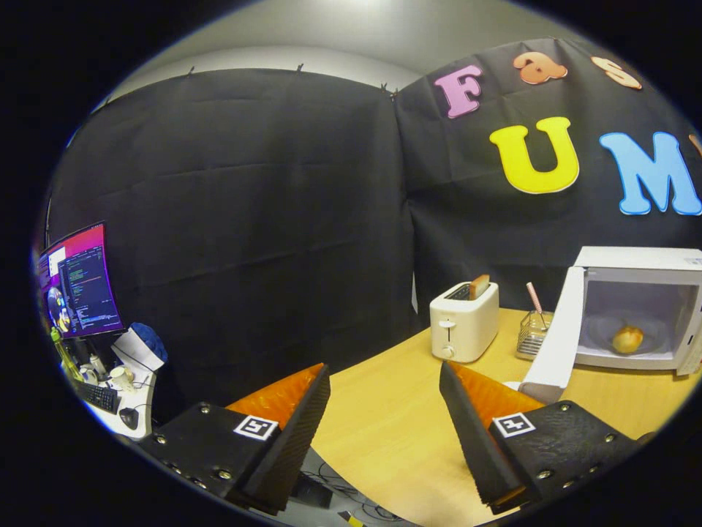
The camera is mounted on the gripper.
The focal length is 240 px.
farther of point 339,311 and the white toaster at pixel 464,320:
Point 339,311
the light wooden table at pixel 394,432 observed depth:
28.3 centimeters
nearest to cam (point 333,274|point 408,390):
Point 408,390
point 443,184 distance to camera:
84.9 centimeters
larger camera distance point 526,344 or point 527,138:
Point 527,138
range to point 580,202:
42.5 centimeters
